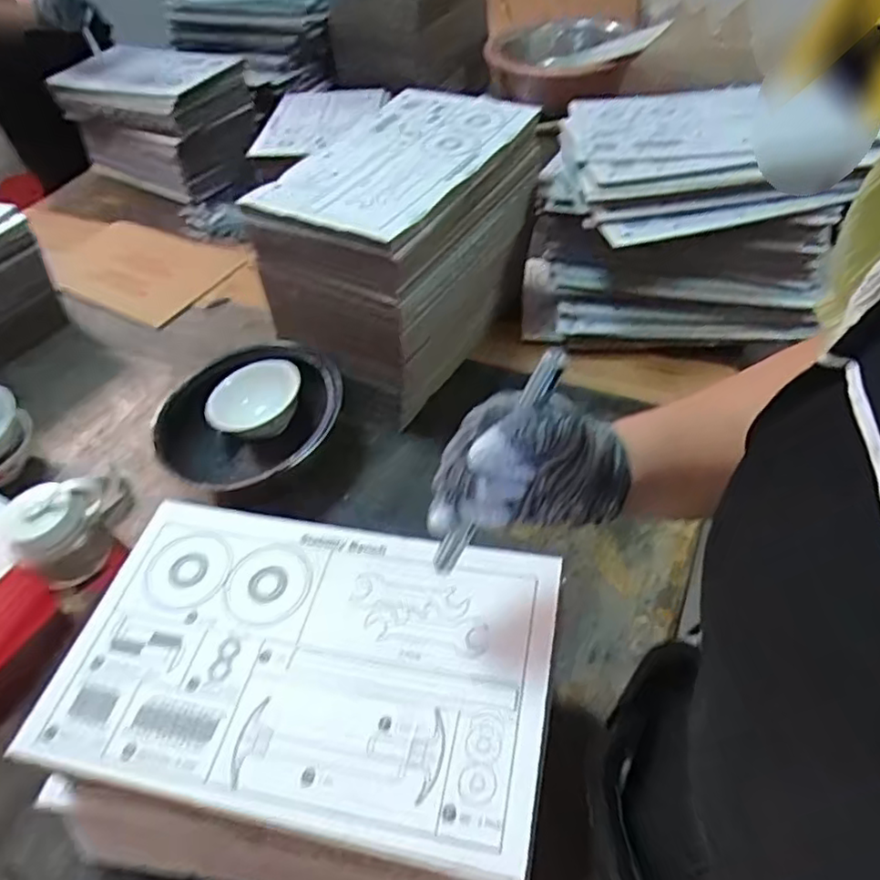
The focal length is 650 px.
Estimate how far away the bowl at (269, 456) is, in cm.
87.8
